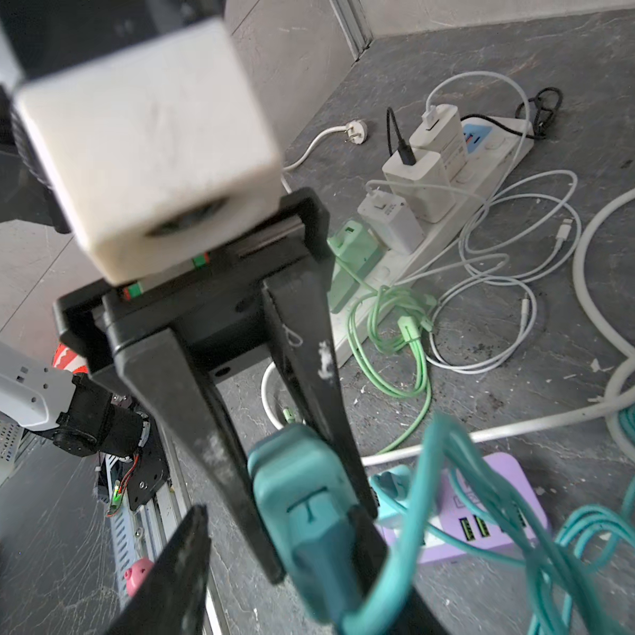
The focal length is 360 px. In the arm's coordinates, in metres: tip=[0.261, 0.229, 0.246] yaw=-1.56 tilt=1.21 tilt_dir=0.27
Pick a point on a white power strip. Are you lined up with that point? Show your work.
White power strip: pixel (489, 153)
Going straight down, the gripper lands at: (274, 521)
Gap right in the image: about 0.137 m
Gap up in the image: about 0.327 m
Image right, in the arm's axes = (cos(yaw), sin(yaw)) = (cos(-1.56), sin(-1.56)) = (0.011, -1.000)
Image up, in the arm's axes = (-sin(yaw), cos(yaw)) = (1.000, 0.011)
Move = gap right * image right + gap up * image up = 0.137 * (0.011, -1.000) + 0.327 * (1.000, 0.011) = (0.329, -0.133) m
Target = tip + move = (0.261, 0.229) + (0.329, -0.133) = (0.590, 0.096) m
Distance to move = sqrt(0.329^2 + (-0.133)^2) = 0.355 m
Lined up (within 0.02 m)? 0.355 >= 0.02, so no
